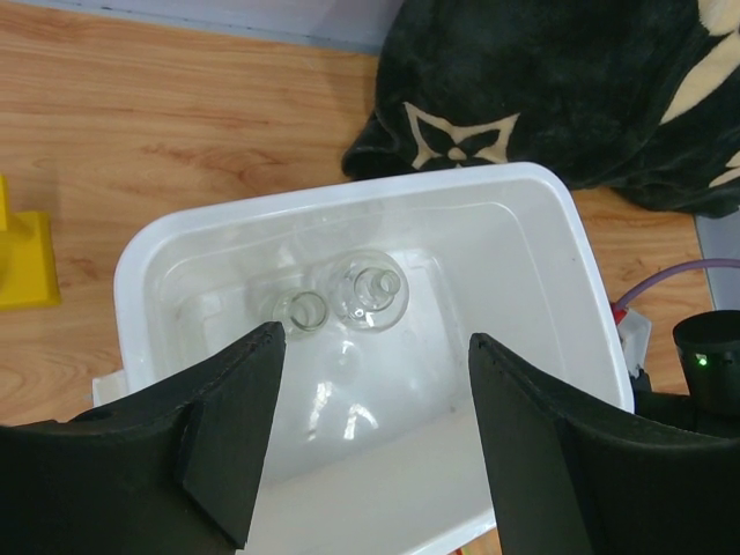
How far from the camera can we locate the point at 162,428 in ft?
0.23

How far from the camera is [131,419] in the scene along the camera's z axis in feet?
0.24

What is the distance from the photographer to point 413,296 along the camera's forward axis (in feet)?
1.61

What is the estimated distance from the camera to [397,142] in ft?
1.55

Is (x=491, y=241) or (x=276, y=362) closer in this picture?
(x=276, y=362)

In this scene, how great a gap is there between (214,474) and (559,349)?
35.5cm

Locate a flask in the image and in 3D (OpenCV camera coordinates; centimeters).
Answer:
(370, 295), at (-0.6, 1.2, 40.0)

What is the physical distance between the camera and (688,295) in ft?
2.19

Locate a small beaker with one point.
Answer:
[306, 310]

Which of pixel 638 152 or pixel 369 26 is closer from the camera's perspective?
pixel 638 152

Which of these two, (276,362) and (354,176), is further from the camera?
(354,176)

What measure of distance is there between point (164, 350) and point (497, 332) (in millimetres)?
310

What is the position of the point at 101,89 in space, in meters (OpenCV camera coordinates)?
(-0.252, -0.175, 0.407)

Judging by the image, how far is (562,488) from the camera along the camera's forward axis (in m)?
0.07

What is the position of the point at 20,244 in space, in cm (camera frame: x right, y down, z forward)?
(-28.1, -2.9, 35.1)

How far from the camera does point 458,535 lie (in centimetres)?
27.3

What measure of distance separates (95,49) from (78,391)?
30.8cm

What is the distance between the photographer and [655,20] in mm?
325

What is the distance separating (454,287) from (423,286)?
0.116 ft
